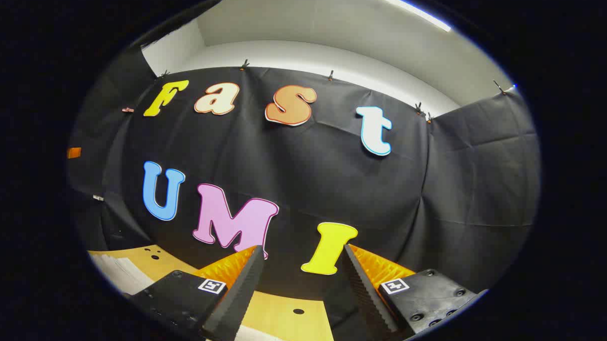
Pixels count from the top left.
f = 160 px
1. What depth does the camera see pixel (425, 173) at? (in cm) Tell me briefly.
Roughly 59.3 centimetres from the viewpoint.
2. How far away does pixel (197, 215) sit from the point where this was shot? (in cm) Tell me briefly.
Estimated at 53.3 centimetres.
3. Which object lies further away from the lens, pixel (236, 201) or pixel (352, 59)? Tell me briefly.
pixel (352, 59)
